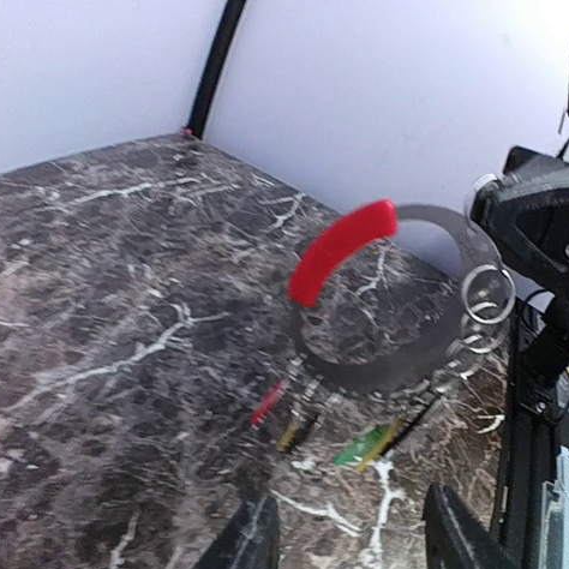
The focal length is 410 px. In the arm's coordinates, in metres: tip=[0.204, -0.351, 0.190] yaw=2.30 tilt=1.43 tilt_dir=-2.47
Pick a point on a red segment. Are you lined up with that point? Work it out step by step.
Red segment: at (375, 221)
Spot straight below the gripper: below the picture
Error right in the picture ≈ 0.001 m
Error up in the picture ≈ 0.113 m
Picture right, in the arm's axes = (cos(yaw), sin(yaw)) = (cos(2.30), sin(2.30)) = (-0.666, 0.746)
Picture up, in the arm's axes = (-sin(yaw), cos(yaw)) = (-0.746, -0.666)
Move = error right × picture right + error up × picture up = 0.001 × (-0.666, 0.746) + 0.113 × (-0.746, -0.666) = (-0.085, -0.075) m
Goal = tip + move = (0.204, -0.351) + (-0.085, -0.075) = (0.119, -0.426) m
Length of the move = √((-0.085)² + (-0.075)²) = 0.113 m
Lined up (within 0.02 m)? 0.113 ≥ 0.02, so no
